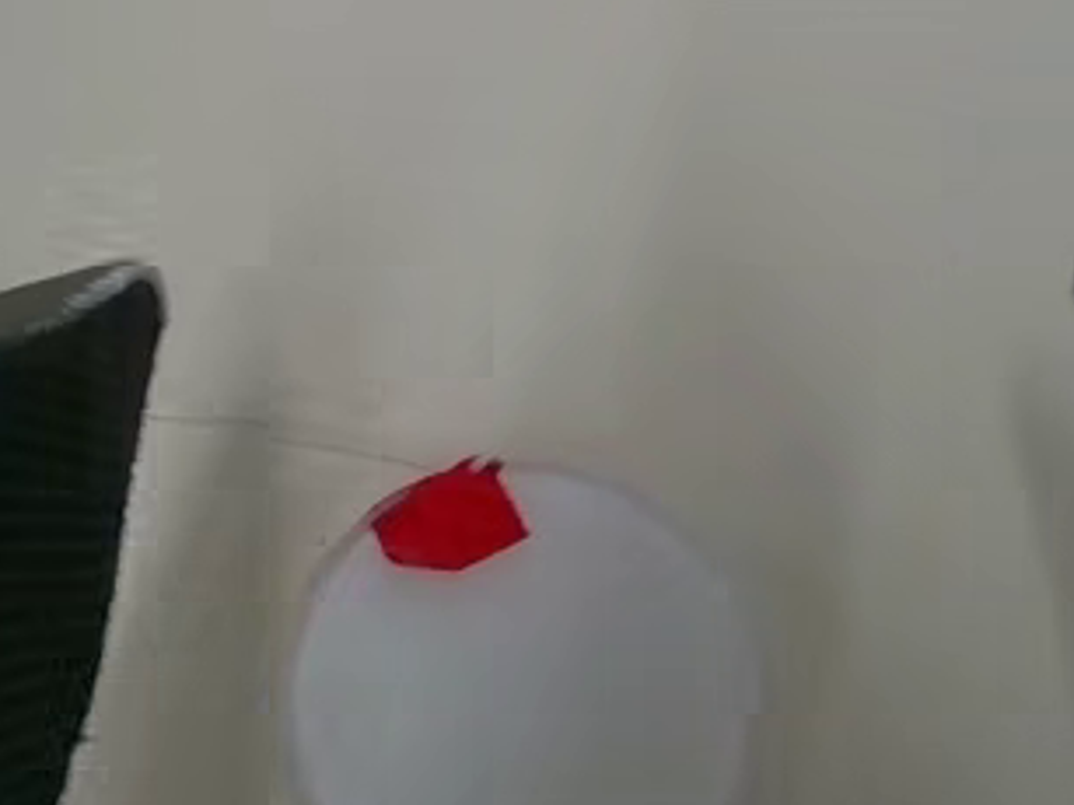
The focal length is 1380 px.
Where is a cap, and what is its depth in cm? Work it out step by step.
Position in the image: (519, 705)
Opposite edges: (288, 669), (746, 784)
Span in the image = sqrt((746 - 288)**2 + (784 - 669)**2) = 472 px
True span ~ 3.7 cm
Distance = focal length * true span / span in the image = 1380 * 3.7 / 472 = 10.8 cm
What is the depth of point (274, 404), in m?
0.130
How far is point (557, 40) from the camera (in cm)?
16.0
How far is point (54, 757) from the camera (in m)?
0.077
